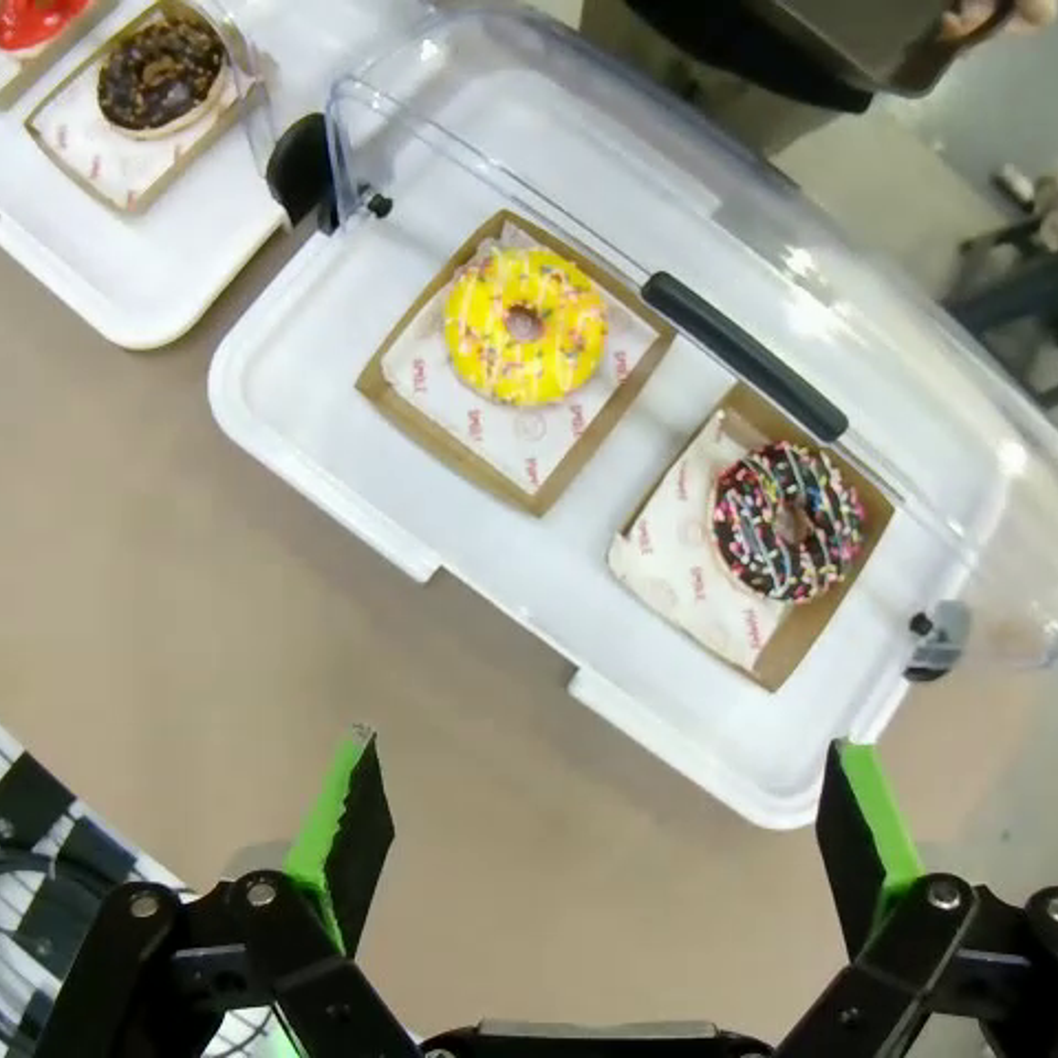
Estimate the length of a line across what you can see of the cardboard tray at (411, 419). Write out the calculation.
Actual size ~ 13.5 cm
Edge pixels: (424, 290), (608, 430)
Size in the image = sqrt((608 - 424)**2 + (430 - 290)**2) = 231 px
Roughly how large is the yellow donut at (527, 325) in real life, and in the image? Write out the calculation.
Actual size ~ 9.2 cm
Edge pixels: (446, 326), (607, 326)
Size in the image = 607 - 446 = 161 px
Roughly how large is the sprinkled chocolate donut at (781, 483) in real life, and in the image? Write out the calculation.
Actual size ~ 8.9 cm
Edge pixels: (743, 460), (831, 584)
Size in the image = sqrt((831 - 743)**2 + (584 - 460)**2) = 152 px
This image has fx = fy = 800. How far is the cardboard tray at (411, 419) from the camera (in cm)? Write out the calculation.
Depth = focal length * actual size / size in the image = 800 * 13.5 / 231 = 46.8 cm
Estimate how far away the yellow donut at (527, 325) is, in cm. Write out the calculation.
Depth = focal length * actual size / size in the image = 800 * 9.2 / 161 = 45.7 cm
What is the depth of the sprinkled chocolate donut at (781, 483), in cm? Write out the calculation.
Depth = focal length * actual size / size in the image = 800 * 8.9 / 152 = 46.8 cm
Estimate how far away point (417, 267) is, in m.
0.456
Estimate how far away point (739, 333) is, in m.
0.282
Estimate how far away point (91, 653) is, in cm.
42.3
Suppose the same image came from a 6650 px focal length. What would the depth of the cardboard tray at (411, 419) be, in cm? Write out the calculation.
Depth = focal length * actual size / size in the image = 6650 * 13.5 / 231 = 388.6 cm
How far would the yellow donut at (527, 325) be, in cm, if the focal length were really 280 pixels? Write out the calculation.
Depth = focal length * actual size / size in the image = 280 * 9.2 / 161 = 16.0 cm
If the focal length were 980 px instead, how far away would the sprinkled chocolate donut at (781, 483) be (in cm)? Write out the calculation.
Depth = focal length * actual size / size in the image = 980 * 8.9 / 152 = 57.4 cm
